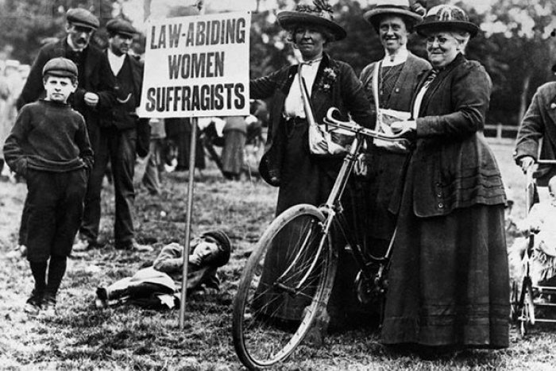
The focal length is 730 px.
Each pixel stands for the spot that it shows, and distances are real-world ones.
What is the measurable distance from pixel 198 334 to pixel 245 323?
35 cm

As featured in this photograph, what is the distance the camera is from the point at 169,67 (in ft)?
16.6

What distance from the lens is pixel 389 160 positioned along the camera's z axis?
5.21 meters

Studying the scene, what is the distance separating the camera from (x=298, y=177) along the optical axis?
5.01 metres

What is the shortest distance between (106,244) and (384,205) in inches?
157

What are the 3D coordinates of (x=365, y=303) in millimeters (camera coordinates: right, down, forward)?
(590, 791, 4938)

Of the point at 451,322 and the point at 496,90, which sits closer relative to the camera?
the point at 451,322

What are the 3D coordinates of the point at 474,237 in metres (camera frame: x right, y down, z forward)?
(1.20, 0.32, 4.49)

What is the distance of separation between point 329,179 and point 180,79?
122 centimetres

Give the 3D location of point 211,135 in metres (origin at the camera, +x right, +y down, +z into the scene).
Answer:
(-1.42, -1.07, 15.73)

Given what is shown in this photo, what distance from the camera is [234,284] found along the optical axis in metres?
6.55

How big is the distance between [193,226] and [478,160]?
5.77 metres

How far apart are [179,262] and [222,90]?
1.68 m

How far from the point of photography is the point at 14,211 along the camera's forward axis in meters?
10.1

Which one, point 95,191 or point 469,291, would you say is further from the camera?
point 95,191

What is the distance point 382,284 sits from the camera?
4957 mm

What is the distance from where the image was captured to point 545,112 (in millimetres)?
5906

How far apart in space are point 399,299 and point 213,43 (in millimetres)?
2085

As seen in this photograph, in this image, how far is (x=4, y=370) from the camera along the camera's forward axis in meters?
4.04

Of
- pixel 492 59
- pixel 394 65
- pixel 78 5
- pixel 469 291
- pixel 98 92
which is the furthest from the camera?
pixel 492 59

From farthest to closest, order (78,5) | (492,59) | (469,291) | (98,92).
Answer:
(492,59) > (78,5) > (98,92) > (469,291)

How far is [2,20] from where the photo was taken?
2458cm

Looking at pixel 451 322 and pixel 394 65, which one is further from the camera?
pixel 394 65
